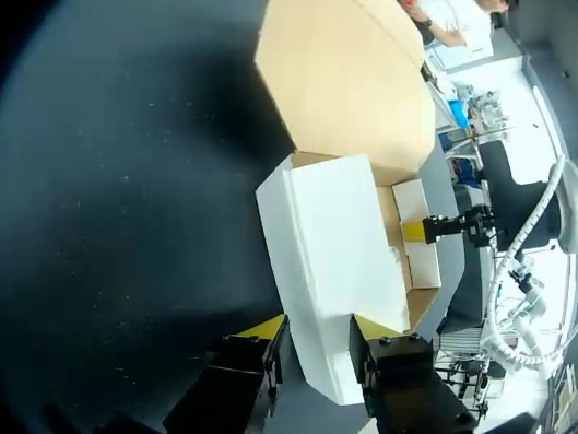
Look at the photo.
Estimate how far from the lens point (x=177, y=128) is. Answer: about 12.2 cm
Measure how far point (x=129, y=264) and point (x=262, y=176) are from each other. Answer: about 10.0 cm
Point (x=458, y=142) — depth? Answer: about 301.7 cm
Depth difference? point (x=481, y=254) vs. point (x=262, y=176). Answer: about 68.2 cm
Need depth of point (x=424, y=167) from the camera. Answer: about 38.4 cm
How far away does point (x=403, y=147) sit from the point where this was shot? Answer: about 19.2 cm
